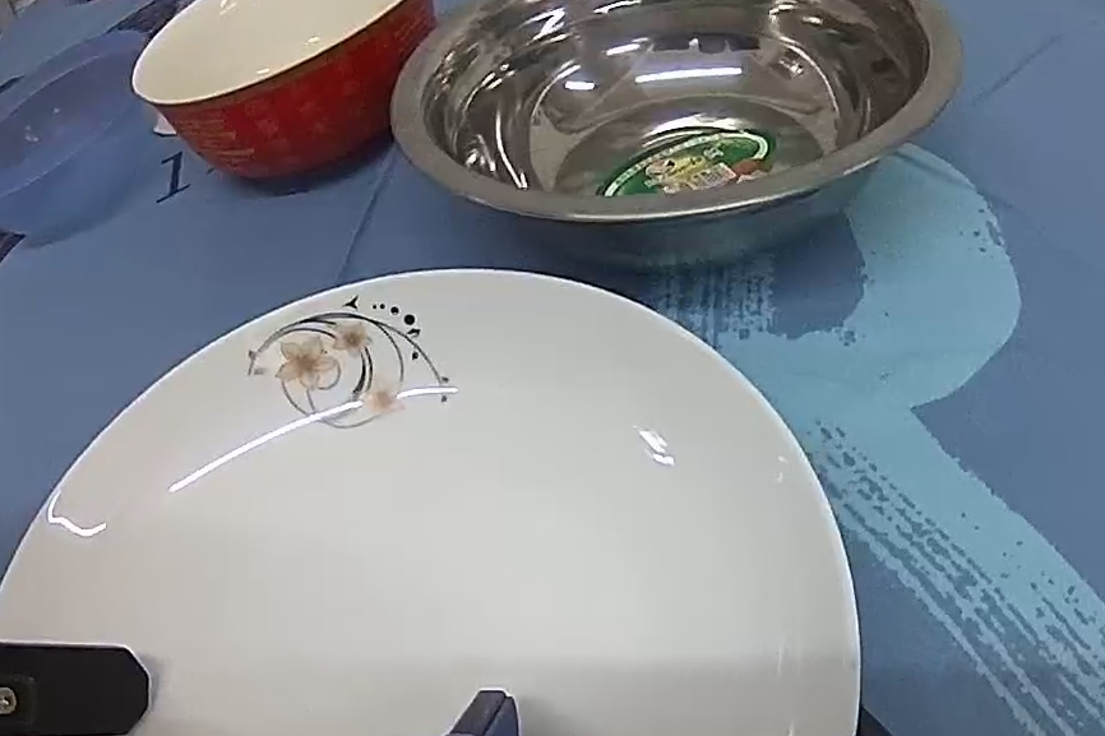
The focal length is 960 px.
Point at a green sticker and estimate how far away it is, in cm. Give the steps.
Pixel: (694, 158)
Opposite edges: (620, 167), (772, 150)
Apparent size = √((772 − 620)² + (167 − 150)²) = 153 px
Real size ≈ 4.4 cm
Depth = focal length × real size ÷ apparent size = 960 × 4.4 ÷ 153 = 27.6 cm
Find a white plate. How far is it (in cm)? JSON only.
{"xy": [397, 499], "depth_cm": 18.0}
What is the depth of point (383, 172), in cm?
28.5
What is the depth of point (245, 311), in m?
0.258
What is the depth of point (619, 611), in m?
0.162
